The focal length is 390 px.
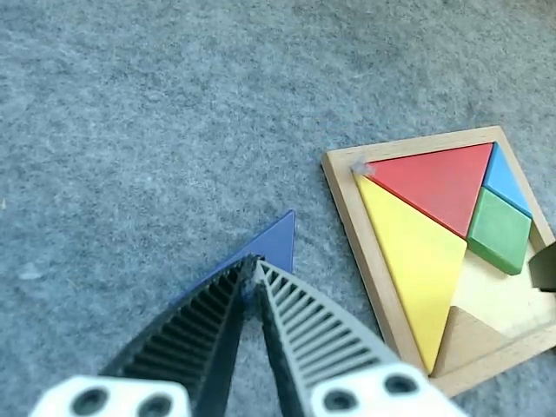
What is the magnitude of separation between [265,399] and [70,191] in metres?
0.110

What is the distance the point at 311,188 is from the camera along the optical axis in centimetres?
18.8

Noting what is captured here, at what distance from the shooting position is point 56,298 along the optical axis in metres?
0.140

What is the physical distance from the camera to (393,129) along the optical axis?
0.215 m

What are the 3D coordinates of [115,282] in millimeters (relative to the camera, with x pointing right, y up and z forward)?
(-61, -28, 148)

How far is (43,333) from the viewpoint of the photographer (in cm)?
13.5

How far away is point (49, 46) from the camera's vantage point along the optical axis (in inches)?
6.76

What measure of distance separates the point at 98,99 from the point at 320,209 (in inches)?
4.31

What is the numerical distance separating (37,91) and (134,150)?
46mm

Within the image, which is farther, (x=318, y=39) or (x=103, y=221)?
(x=318, y=39)

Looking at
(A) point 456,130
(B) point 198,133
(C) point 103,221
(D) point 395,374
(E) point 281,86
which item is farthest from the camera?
(A) point 456,130

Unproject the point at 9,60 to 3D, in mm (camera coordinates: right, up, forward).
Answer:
(-112, 62, 164)

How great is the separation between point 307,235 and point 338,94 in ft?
0.276

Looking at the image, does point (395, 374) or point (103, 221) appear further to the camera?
point (103, 221)

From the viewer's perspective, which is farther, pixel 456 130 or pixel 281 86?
pixel 456 130

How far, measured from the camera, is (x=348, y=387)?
0.242 ft

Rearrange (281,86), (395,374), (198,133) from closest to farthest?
(395,374) < (198,133) < (281,86)

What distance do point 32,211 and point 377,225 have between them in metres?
0.141

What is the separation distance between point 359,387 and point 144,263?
105 mm

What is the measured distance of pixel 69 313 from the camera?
0.459ft

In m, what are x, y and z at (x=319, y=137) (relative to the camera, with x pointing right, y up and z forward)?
(0.021, 0.036, 0.199)

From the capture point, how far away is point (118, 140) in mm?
167

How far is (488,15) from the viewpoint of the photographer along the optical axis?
0.279 metres
